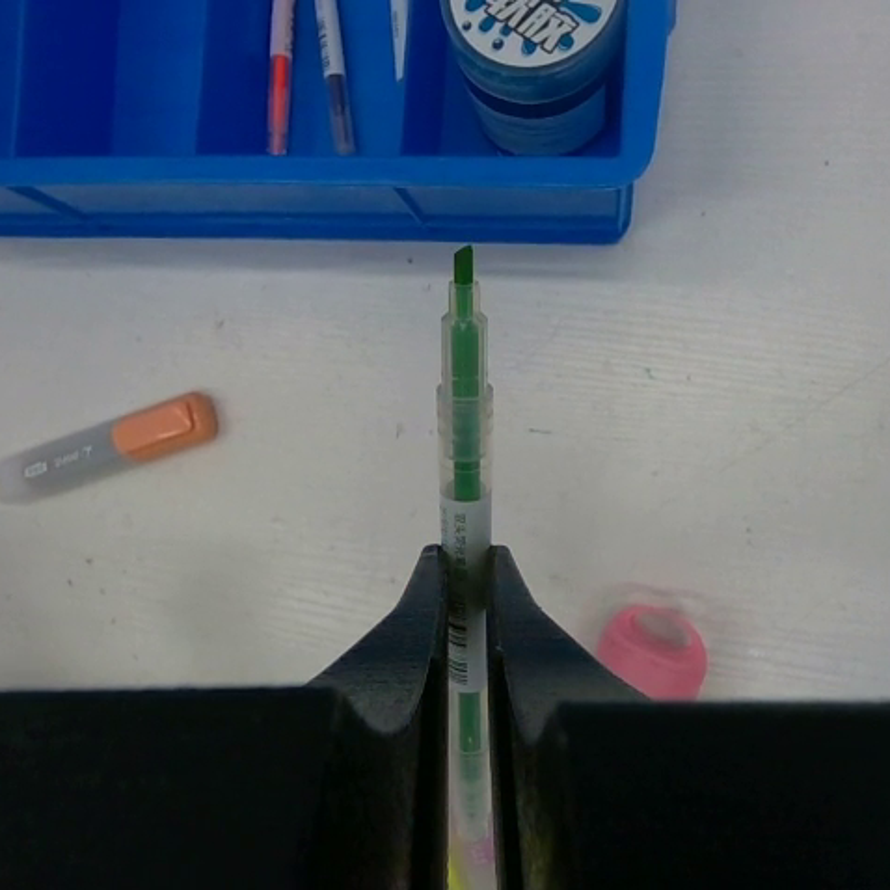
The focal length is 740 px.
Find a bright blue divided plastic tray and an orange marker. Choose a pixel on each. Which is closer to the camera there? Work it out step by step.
Bright blue divided plastic tray: at (26, 116), depth ≈ 30.2 cm
Orange marker: at (172, 427), depth ≈ 33.3 cm
Depths: 30.2 < 33.3
Closer: bright blue divided plastic tray
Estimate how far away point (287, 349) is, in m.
0.341
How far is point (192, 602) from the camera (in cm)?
34.8
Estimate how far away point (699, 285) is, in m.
0.309
